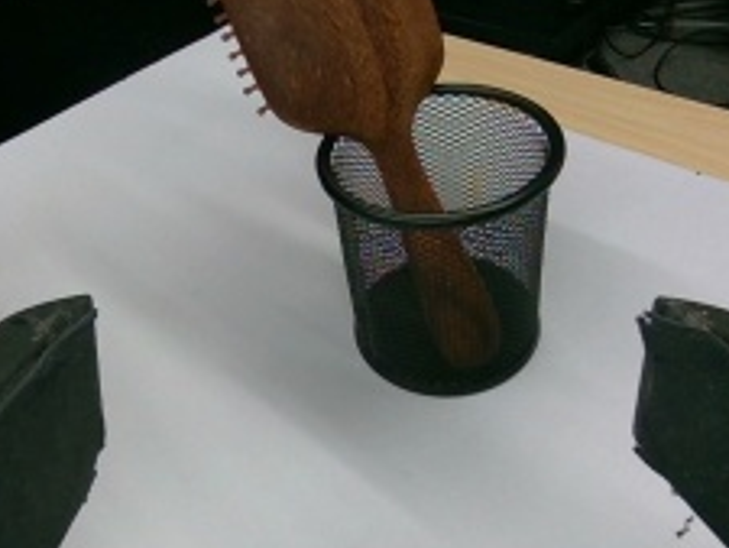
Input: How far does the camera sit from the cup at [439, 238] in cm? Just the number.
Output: 24
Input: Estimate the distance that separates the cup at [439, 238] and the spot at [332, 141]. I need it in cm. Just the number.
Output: 6
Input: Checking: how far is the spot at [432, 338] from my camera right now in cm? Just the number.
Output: 28
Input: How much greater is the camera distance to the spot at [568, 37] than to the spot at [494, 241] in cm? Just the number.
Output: 141
